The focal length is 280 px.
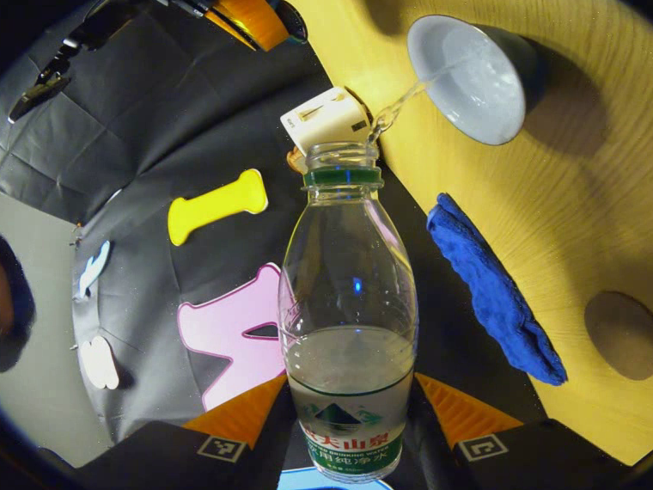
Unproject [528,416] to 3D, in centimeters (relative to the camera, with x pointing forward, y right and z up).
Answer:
(30.6, 36.8, -36.2)

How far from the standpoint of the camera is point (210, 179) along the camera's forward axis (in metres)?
0.64

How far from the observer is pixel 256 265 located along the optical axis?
0.53m

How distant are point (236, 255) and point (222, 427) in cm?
50.2

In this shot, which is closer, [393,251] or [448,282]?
[393,251]

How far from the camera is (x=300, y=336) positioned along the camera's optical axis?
3.99 inches

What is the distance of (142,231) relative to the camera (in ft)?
2.20

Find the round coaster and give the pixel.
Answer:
[624, 334]

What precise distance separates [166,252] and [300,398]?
643mm

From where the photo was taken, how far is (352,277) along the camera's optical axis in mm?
96

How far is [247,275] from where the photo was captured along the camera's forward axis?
531mm

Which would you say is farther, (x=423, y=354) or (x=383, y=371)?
(x=423, y=354)

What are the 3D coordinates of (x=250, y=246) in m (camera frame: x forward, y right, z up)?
(0.556, -0.158, -0.003)

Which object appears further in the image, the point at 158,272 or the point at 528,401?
the point at 158,272

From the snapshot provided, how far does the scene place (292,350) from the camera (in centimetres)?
10.4

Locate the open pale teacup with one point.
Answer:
(473, 78)

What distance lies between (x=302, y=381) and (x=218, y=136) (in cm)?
75.4

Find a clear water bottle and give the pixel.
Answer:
(349, 297)

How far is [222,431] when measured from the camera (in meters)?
0.08

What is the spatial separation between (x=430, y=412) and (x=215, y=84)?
0.78 m
